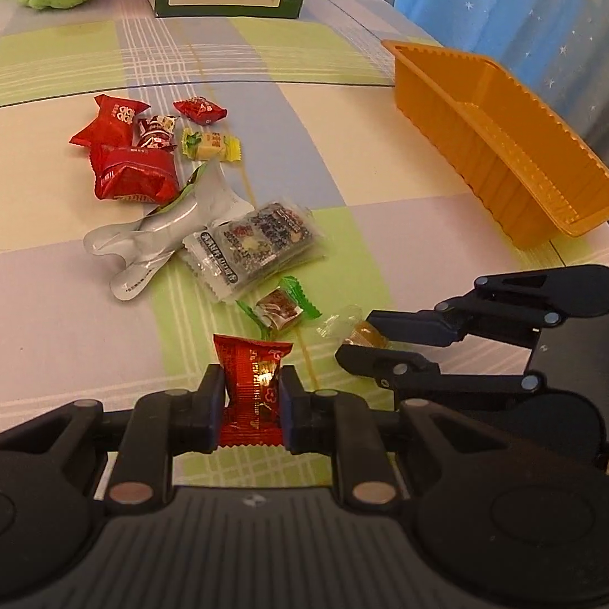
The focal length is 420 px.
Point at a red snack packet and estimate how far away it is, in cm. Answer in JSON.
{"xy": [250, 383], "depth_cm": 14.3}
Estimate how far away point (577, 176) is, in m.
0.361
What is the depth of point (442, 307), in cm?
19.9
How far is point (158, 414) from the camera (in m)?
0.090
